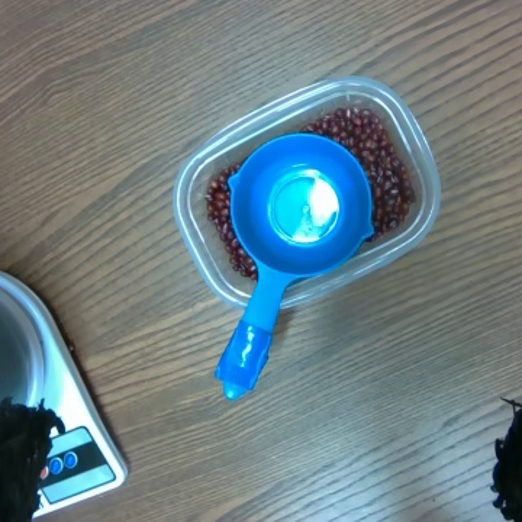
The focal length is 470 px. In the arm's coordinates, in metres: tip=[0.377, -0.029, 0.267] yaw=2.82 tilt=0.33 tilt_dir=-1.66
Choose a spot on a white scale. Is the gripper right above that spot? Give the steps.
White scale: at (86, 464)
Going straight down, the gripper lands at: (306, 280)
Offset right in the picture ≈ -0.182 m
Offset up in the picture ≈ -0.167 m
Picture right, in the arm's axes = (cos(yaw), sin(yaw)) = (cos(2.82), sin(2.82)) = (-0.949, 0.316)
Picture up, in the arm's axes = (-sin(yaw), cos(yaw)) = (-0.316, -0.949)
Move = offset right * picture right + offset up * picture up = -0.182 * (-0.949, 0.316) + (-0.167) * (-0.316, -0.949) = (0.225, 0.101) m
Target = tip + move = (0.377, -0.029) + (0.225, 0.101) = (0.602, 0.072) m
Distance to move = sqrt(0.225^2 + 0.101^2) = 0.247 m
Lined up (within 0.02 m)? 0.247 >= 0.02, so no
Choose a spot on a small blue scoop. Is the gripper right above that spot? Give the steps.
Small blue scoop: at (299, 186)
Going straight down, the gripper lands at: (306, 280)
Offset right in the picture ≈ -0.007 m
Offset up in the picture ≈ 0.058 m
Picture right, in the arm's axes = (cos(yaw), sin(yaw)) = (cos(2.82), sin(2.82)) = (-0.949, 0.316)
Picture up, in the arm's axes = (-sin(yaw), cos(yaw)) = (-0.316, -0.949)
Move = offset right * picture right + offset up * picture up = -0.007 * (-0.949, 0.316) + 0.058 * (-0.316, -0.949) = (-0.012, -0.057) m
Target = tip + move = (0.377, -0.029) + (-0.012, -0.057) = (0.365, -0.086) m
Distance to move = sqrt((-0.012)^2 + (-0.057)^2) = 0.058 m
Lined up (within 0.02 m)? 0.058 >= 0.02, so no
